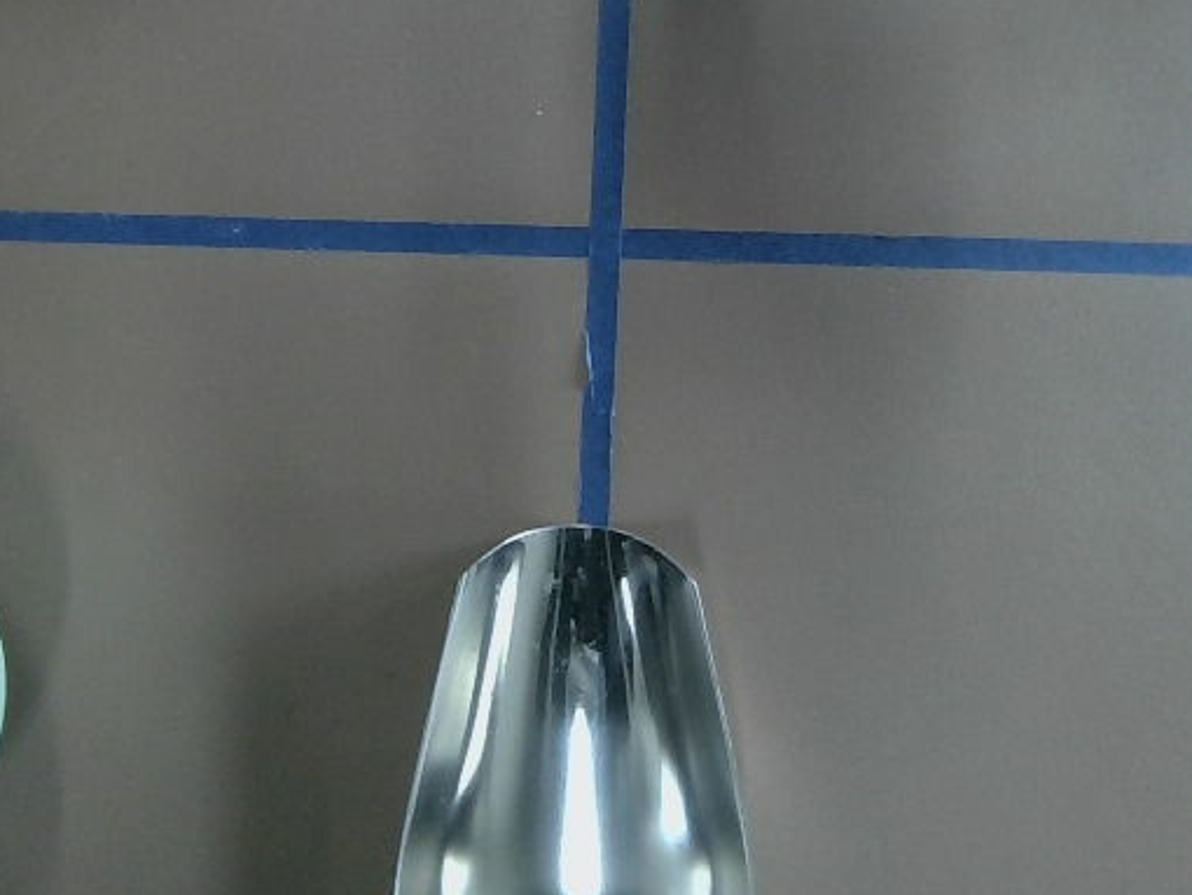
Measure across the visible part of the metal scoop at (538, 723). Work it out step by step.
Real size: about 8.7 cm
Edges: (428, 723), (723, 723)
Size in the image = 723 - 428 = 295 px
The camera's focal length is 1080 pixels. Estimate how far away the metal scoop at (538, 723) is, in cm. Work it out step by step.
Distance = focal length * real size / size in the image = 1080 * 8.7 / 295 = 31.9 cm
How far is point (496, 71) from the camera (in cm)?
34.8
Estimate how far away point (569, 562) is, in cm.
32.8
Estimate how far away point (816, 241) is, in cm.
34.1
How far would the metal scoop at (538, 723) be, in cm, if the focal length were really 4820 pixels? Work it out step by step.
Distance = focal length * real size / size in the image = 4820 * 8.7 / 295 = 142.1 cm
